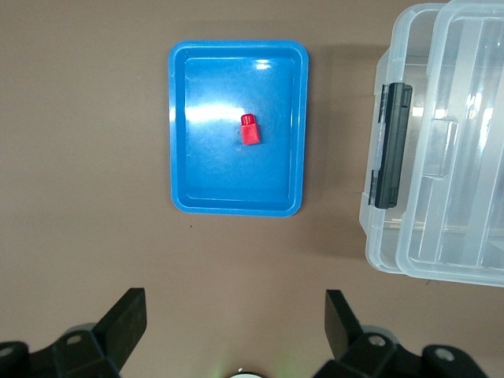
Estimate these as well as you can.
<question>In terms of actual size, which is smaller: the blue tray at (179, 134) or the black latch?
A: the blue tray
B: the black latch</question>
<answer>B</answer>
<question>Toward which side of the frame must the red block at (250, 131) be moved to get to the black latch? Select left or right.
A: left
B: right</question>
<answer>B</answer>
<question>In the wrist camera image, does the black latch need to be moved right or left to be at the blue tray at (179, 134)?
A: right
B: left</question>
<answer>B</answer>
